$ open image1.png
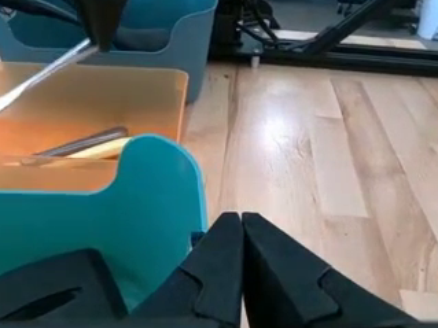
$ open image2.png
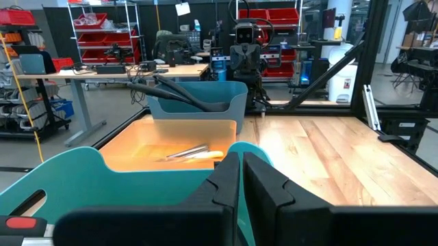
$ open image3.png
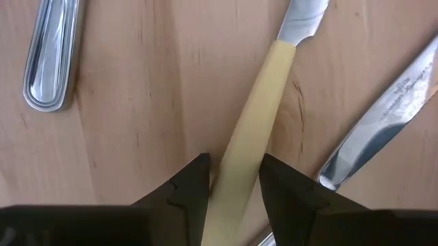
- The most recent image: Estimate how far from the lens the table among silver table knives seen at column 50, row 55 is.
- about 90 mm
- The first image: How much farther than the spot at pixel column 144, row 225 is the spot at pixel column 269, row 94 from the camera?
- about 319 mm
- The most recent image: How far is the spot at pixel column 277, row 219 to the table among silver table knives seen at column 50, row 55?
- about 111 mm
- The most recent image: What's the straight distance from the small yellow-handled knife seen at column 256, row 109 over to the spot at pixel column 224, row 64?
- about 23 mm
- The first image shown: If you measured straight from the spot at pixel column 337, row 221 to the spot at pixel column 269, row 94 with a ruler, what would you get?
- about 254 mm
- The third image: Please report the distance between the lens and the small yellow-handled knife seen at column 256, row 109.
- about 89 mm
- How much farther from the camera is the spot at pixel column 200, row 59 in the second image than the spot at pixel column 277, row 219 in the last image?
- 2843 mm
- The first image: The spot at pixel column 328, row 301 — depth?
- about 63 mm
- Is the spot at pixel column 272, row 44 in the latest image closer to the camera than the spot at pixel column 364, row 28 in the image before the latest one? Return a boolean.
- true
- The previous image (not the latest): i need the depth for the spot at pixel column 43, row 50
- about 2100 mm
